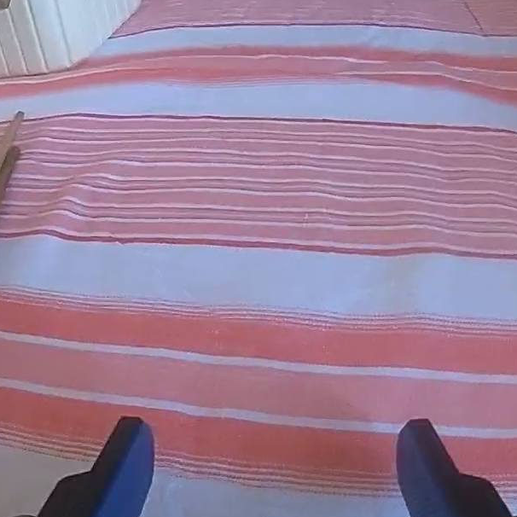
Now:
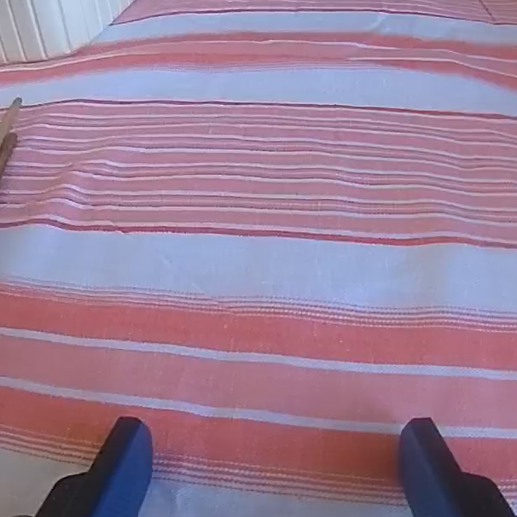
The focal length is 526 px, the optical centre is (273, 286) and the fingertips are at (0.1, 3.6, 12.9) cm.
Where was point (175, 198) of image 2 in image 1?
[170, 211]
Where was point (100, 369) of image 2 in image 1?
[99, 372]
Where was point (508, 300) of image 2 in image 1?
[482, 307]
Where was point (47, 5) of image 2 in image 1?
[47, 19]
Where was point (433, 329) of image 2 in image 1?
[410, 335]
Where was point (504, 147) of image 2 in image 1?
[487, 158]
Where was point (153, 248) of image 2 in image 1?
[149, 258]
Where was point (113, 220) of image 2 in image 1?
[111, 231]
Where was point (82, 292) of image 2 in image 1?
[82, 299]
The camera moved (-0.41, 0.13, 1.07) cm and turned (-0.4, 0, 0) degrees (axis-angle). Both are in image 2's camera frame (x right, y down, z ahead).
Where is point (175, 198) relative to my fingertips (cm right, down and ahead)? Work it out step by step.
Same point in image 1: (170, 211)
Lens distortion: small
Corrected for the turn = (170, 211) rotated by (0.4, 0, 0) degrees = (170, 207)
Disparity in y = 207 - 198 = 9 px, too small to triangulate
Estimated depth: about 18.1 cm
Right of the camera = (x - centre x) * depth / focal length = (175 - 273) * 18.1 / 526 = -3.4 cm
Down from the camera = (y - centre y) * depth / focal length = (198 - 286) * 18.1 / 526 = -3.0 cm
From the fingertips = (right, down, depth) - fingertips = (-3.4, -3.0, 18.1) - (0.1, 3.6, 12.9) = (-3.5, -6.6, 5.2) cm
Would closing now pinch that exact spot? no
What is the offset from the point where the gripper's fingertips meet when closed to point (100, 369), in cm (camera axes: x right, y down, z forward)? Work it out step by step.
Same point in image 1: (99, 372)
Lens distortion: small
Corrected for the turn = (99, 372) rotated by (0.4, 0, 0) degrees = (99, 368)
Disparity in x = 99 - 100 = -1 px, too small to triangulate
Estimated depth: about 13.8 cm
Right of the camera: about -4.8 cm
Down from the camera: about 2.3 cm
From the fingertips = (right, down, depth) - fingertips = (-4.8, 2.3, 13.8) - (0.1, 3.6, 12.9) = (-4.9, -1.3, 0.9) cm
Would closing now pinch that exact spot? maybe
